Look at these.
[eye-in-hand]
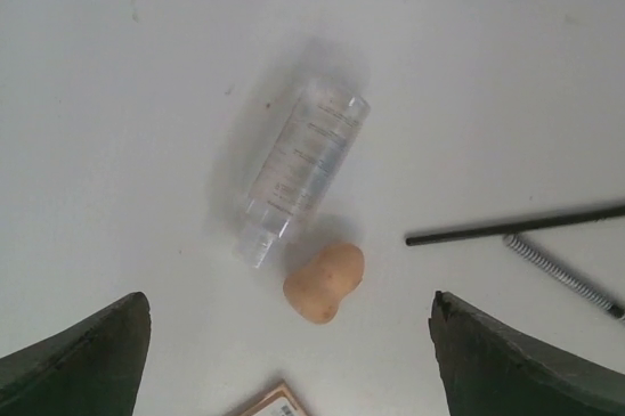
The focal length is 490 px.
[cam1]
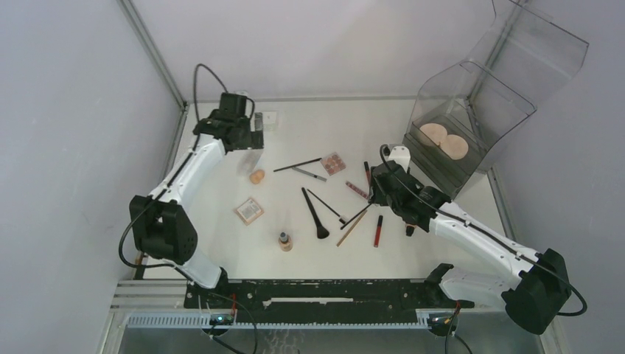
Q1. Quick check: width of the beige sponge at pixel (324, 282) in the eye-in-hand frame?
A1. about 32 mm

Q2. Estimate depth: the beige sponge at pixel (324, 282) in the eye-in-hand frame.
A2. about 294 mm

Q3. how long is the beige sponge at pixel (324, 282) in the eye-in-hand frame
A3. about 54 mm

